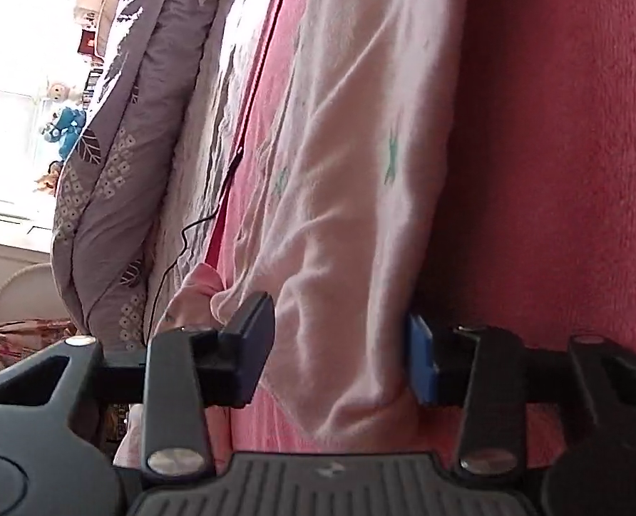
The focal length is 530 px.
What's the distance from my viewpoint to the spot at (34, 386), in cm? Somewhere near 8.3 centimetres.
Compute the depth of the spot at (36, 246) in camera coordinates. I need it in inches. It's roughly 94.7 inches from the lens.
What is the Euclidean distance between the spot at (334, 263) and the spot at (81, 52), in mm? Best guess: 2537 millimetres.
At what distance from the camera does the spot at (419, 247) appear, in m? The spot at (419, 247) sits about 0.148 metres away.
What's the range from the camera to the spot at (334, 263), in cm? 18.6 centimetres or so.
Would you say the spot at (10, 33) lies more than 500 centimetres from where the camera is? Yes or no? no
